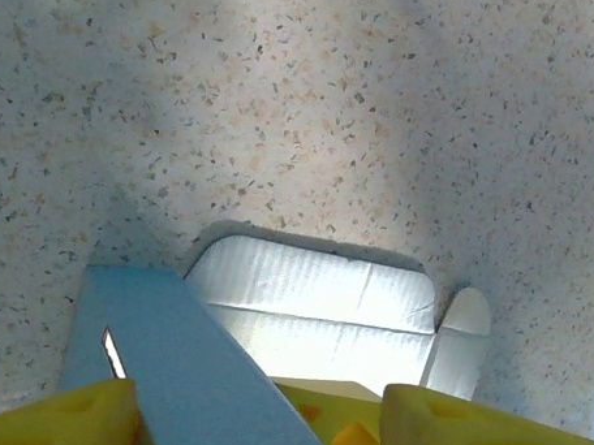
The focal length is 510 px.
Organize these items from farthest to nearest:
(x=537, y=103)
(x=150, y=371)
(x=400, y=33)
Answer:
(x=537, y=103) → (x=400, y=33) → (x=150, y=371)

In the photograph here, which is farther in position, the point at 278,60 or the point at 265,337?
the point at 265,337

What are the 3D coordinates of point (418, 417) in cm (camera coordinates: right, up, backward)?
(1.8, -2.9, -7.6)

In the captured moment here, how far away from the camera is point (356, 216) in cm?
21.0

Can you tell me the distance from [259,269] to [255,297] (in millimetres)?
11

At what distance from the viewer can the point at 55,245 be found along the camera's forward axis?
15.9cm

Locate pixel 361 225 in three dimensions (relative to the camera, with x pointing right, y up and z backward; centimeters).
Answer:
(2.6, -0.1, -21.3)

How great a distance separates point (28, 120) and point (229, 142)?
0.066m

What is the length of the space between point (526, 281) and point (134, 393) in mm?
231

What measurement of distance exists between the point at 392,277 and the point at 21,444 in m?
0.178

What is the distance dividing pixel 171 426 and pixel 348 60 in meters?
0.149

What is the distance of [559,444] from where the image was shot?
0.230 ft

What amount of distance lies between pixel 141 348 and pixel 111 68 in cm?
9.0

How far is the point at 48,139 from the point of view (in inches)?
5.96

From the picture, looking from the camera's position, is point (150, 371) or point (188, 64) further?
point (188, 64)

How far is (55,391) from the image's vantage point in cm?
17.0

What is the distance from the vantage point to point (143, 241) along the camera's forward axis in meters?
0.172

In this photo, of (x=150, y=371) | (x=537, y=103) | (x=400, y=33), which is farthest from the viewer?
(x=537, y=103)

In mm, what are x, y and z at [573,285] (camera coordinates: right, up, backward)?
(149, -34, -286)

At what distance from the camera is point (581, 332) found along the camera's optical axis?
0.298 metres

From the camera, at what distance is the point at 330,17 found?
18.5cm

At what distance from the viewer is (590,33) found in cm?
24.7
